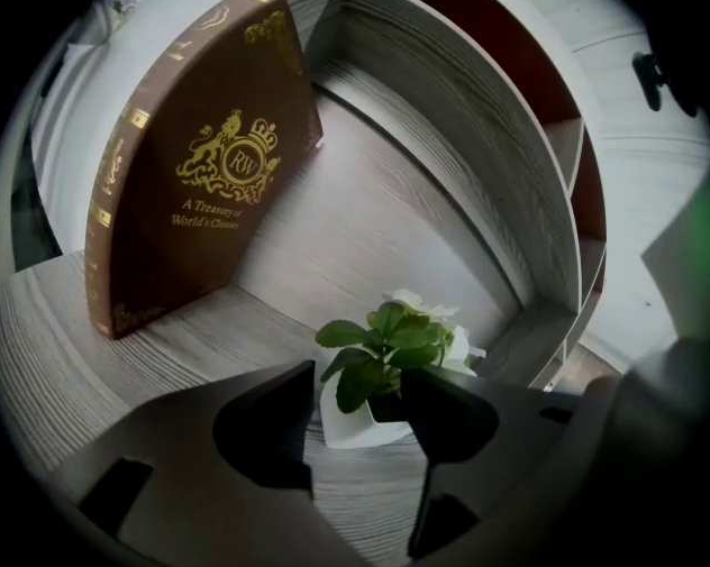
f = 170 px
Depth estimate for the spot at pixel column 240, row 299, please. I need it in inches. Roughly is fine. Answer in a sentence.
Its depth is about 8 inches.

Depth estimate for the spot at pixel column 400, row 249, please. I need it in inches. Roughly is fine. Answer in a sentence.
Its depth is about 9 inches.

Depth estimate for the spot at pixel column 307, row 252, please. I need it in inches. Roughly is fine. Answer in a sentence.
Its depth is about 8 inches.

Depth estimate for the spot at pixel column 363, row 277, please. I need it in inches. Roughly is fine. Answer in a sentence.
Its depth is about 9 inches.

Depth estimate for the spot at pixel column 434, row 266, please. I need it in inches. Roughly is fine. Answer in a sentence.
Its depth is about 10 inches.

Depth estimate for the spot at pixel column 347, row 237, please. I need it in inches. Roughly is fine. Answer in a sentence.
Its depth is about 8 inches.

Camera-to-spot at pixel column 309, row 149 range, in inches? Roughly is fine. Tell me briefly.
About 6 inches from the camera.

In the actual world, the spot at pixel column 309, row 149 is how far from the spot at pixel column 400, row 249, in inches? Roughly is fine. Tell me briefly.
Straight line: 7 inches.

